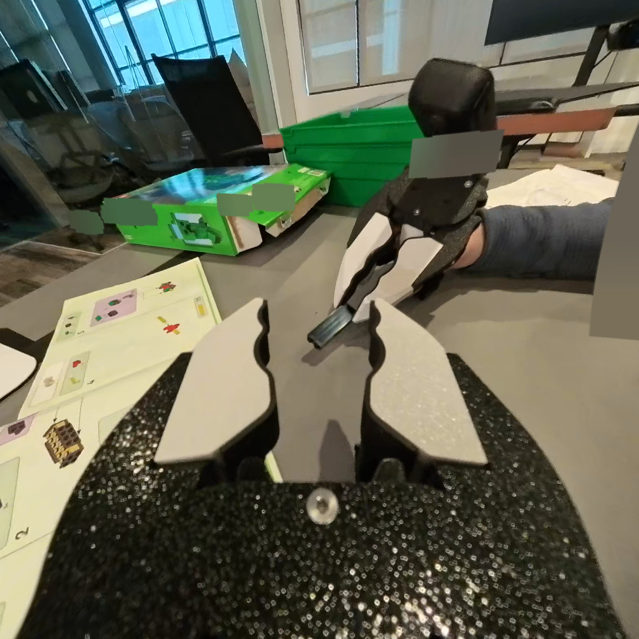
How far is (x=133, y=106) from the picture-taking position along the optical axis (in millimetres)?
3060

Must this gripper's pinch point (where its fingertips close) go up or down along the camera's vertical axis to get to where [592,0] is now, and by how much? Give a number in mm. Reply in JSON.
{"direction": "up", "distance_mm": 1836}

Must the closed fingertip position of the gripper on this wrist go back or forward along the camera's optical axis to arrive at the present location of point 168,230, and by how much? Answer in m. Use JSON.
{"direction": "forward", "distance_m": 0.282}

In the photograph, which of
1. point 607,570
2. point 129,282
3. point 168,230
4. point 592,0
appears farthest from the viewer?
point 592,0

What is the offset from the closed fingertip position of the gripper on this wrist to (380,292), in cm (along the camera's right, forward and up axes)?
(5.0, 7.7, 1.4)

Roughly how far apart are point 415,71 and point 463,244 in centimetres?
408.0

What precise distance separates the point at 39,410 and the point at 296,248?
0.328 metres

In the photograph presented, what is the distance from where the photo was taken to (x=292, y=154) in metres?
0.504

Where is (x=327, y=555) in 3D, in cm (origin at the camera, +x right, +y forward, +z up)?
(0.1, 4.4, -3.8)

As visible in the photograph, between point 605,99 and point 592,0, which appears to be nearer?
point 605,99

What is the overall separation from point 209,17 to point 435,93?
5249 millimetres

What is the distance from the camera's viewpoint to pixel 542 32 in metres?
1.692

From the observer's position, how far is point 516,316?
0.812 feet

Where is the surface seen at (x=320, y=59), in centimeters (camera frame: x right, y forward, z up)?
(1.9, 334.5, 324.5)

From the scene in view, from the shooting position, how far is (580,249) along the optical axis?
0.814 feet

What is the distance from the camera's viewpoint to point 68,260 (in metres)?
2.232

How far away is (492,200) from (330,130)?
273 millimetres

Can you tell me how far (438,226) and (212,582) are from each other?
0.777 ft

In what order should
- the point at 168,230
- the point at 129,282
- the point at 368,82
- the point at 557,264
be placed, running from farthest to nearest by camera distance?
1. the point at 368,82
2. the point at 168,230
3. the point at 129,282
4. the point at 557,264

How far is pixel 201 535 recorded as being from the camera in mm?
46

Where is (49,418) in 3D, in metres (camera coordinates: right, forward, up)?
(-0.203, 0.202, -0.074)

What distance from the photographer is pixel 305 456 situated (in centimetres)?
17.6

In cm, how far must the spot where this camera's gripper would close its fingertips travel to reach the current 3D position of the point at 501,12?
275.7

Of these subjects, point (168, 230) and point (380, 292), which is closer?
point (380, 292)

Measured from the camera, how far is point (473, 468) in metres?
0.060

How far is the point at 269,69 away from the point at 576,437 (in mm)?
4511

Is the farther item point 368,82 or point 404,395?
point 368,82
